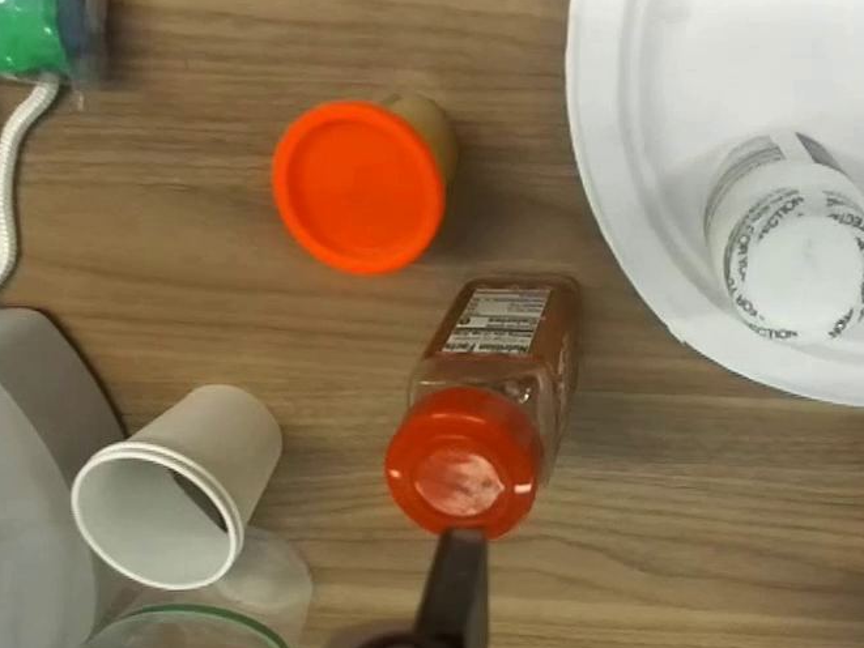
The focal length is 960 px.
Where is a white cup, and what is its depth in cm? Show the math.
Location: (209, 446)
Edge pixels: (97, 554), (281, 436)
Span in pixels = sqrt((281 - 97)**2 + (554 - 436)**2) = 219 px
True span ~ 8.0 cm
Distance from the camera = focal length * true span / span in pixels = 960 * 8.0 / 219 = 35.1 cm
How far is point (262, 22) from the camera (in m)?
0.314
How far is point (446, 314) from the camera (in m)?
0.325
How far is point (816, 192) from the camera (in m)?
0.240
